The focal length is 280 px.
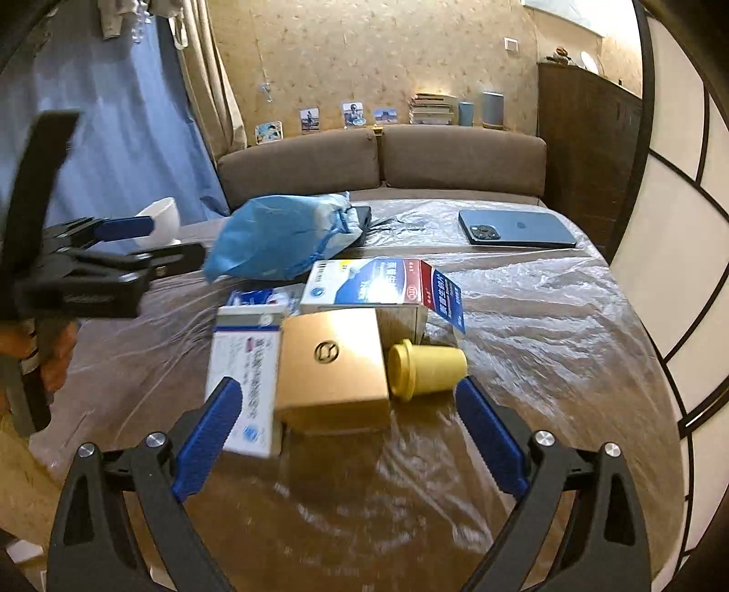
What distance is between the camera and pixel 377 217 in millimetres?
310

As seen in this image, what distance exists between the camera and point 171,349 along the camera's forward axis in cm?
21.1

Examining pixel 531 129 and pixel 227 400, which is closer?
pixel 227 400

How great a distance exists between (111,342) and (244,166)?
1.399m

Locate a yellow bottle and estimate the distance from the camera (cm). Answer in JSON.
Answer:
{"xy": [425, 368], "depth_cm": 14.4}

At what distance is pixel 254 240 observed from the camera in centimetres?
21.7

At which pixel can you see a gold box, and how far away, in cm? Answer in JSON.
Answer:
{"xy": [332, 369], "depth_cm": 13.1}

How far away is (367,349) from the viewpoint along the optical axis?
0.136 m

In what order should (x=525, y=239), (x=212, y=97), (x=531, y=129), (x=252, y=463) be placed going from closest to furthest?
(x=252, y=463) < (x=525, y=239) < (x=212, y=97) < (x=531, y=129)

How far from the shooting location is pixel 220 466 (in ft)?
0.458

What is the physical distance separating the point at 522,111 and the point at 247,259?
1.819m

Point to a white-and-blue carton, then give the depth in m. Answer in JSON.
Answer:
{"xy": [377, 287], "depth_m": 0.168}

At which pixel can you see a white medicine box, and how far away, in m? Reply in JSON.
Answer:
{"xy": [246, 382], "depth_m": 0.149}

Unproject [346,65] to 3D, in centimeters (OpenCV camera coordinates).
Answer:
(-2.8, -132.9, 112.1)

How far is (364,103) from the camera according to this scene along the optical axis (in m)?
1.279

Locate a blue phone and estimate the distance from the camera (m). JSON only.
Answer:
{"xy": [515, 229], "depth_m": 0.258}

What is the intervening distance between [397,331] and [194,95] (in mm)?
1603

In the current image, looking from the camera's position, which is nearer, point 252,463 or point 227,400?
point 227,400

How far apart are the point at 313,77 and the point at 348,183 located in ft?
2.300

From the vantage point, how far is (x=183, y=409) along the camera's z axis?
6.70 inches

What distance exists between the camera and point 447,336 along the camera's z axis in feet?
0.612

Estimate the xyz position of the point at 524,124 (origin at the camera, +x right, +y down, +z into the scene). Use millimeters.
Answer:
(1033, -1098, 1183)
